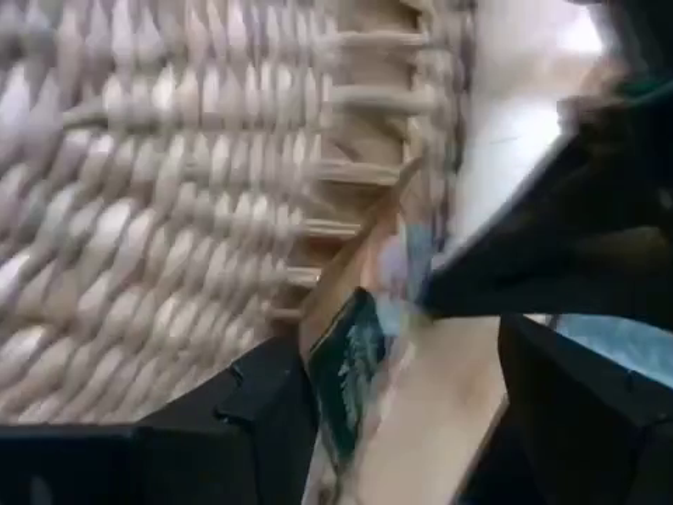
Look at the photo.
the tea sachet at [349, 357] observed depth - 4.4 inches.
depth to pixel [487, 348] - 7.5 inches.
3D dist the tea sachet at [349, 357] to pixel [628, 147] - 3.4 inches.
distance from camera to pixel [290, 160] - 3.9 inches.
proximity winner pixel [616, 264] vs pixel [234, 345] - Pixel [234, 345].
